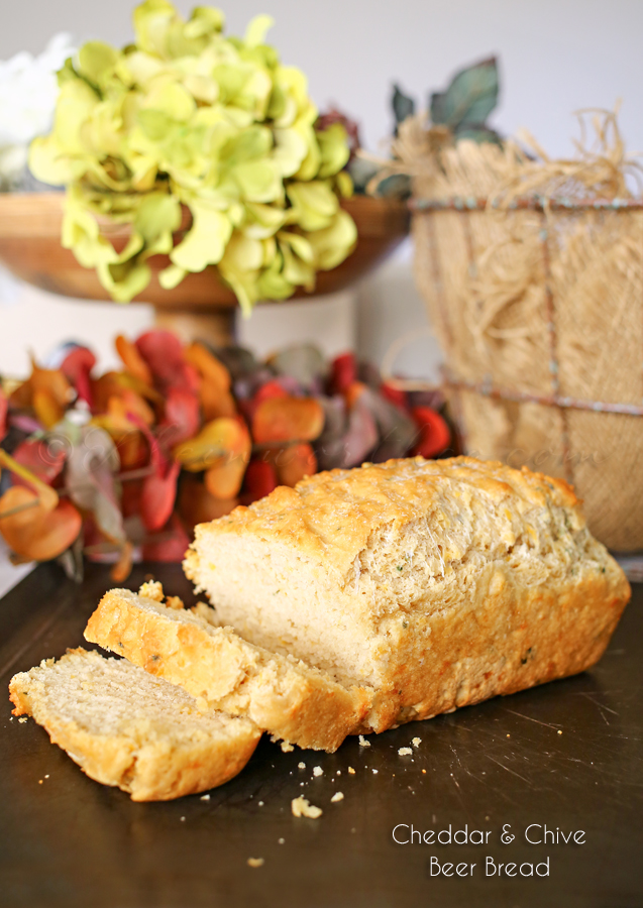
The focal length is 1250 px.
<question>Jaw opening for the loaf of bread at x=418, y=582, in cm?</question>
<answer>10.6 cm, roughly.</answer>
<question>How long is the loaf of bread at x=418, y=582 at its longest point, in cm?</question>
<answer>It's about 18.2 cm long.</answer>
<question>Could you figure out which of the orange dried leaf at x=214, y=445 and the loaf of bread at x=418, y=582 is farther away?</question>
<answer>The orange dried leaf is further.</answer>
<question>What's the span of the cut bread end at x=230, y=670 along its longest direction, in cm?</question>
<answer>It comes to about 11.0 cm.</answer>
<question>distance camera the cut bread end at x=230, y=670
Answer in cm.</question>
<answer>That's 46.7 cm.</answer>
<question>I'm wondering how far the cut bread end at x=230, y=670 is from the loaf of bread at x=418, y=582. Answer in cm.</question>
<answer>I'd say 8.2 cm.</answer>
